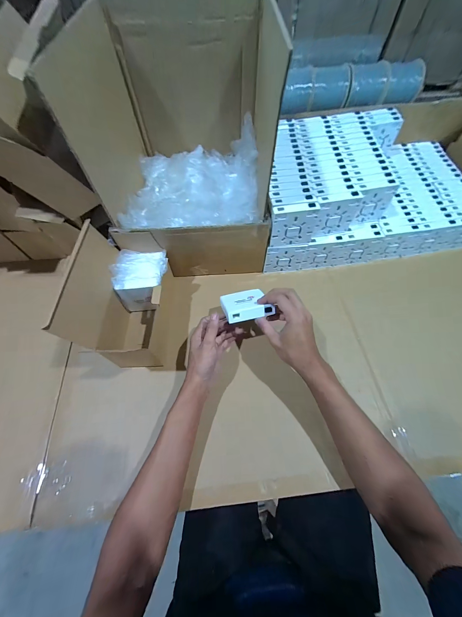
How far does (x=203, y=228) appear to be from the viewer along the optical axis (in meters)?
0.458

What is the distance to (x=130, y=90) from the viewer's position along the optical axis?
49.4cm

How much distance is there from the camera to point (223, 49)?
1.513ft

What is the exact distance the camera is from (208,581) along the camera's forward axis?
0.358 metres

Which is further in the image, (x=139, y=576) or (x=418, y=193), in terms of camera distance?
(x=418, y=193)

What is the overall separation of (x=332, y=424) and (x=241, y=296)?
0.261 meters

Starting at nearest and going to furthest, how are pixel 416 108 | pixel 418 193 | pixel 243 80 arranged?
pixel 243 80, pixel 418 193, pixel 416 108

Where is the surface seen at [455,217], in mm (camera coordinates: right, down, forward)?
(505, -205, 536)

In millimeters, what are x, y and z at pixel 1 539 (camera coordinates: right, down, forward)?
(-882, 888, 917)

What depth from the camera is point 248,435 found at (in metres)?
0.422

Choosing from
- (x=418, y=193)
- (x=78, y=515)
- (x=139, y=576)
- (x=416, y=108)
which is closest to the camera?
(x=139, y=576)

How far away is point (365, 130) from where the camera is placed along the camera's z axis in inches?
21.79

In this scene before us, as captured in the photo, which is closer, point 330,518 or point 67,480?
point 67,480

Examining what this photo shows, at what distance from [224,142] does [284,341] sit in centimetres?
51.9

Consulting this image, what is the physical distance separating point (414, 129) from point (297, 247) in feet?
1.799

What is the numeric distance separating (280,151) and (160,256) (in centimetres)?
34.6

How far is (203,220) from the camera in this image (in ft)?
1.521

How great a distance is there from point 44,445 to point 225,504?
0.322m

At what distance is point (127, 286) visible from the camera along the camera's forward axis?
0.462m

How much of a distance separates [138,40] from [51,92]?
0.286 meters

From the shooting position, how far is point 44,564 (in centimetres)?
92.8

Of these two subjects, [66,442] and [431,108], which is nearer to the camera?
[66,442]

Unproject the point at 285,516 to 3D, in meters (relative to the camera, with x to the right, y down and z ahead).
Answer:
(0.098, 0.376, 0.433)
